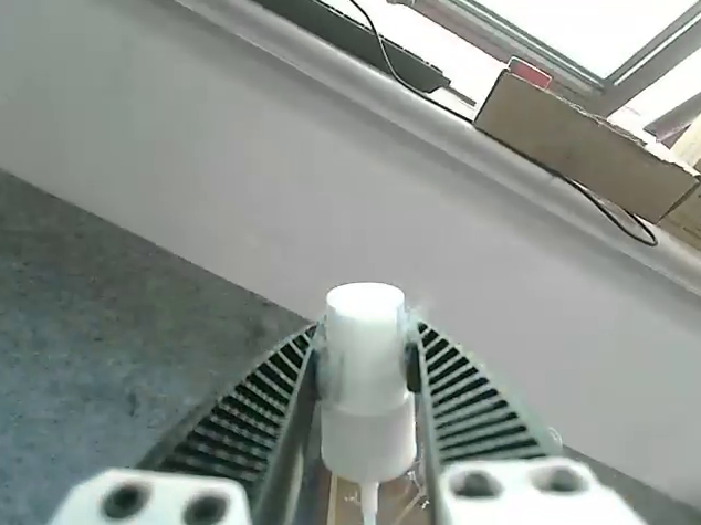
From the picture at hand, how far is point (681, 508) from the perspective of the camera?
0.617 m

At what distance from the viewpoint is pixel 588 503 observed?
0.070 meters

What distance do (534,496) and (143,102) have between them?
48.8 centimetres

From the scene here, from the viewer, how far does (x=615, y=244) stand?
0.482 metres

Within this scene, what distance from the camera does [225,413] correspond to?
0.096 meters

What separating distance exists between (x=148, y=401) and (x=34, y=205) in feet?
0.880

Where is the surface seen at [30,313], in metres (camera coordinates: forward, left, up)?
(0.400, 0.256, -0.041)

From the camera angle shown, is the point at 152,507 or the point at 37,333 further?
the point at 37,333

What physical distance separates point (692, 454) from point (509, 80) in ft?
1.678

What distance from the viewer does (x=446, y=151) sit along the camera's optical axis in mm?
467

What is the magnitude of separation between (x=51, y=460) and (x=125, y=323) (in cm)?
14.3

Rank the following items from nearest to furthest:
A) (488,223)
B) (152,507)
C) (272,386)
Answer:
(152,507) → (272,386) → (488,223)

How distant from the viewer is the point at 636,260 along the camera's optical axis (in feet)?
1.652

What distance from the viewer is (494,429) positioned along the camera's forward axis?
8.9 centimetres

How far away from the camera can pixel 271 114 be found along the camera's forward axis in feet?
1.525

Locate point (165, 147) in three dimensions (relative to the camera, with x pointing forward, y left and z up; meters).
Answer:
(0.485, 0.179, 0.111)

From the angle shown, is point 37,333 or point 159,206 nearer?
point 37,333

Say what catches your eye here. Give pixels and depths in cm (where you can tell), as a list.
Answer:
- bright window (583, 20)
- sill (461, 108)
- black cable (382, 45)
- brown carton (583, 142): 45.1 cm
